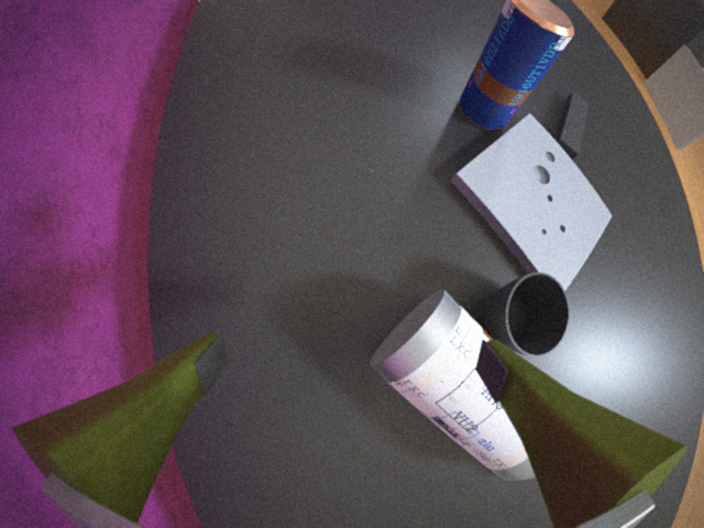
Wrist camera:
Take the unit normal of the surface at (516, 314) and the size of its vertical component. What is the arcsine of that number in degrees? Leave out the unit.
90
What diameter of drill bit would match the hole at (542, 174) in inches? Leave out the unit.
0.8
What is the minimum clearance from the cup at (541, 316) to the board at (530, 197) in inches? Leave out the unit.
0.7
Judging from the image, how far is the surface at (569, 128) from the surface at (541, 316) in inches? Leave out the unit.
8.1
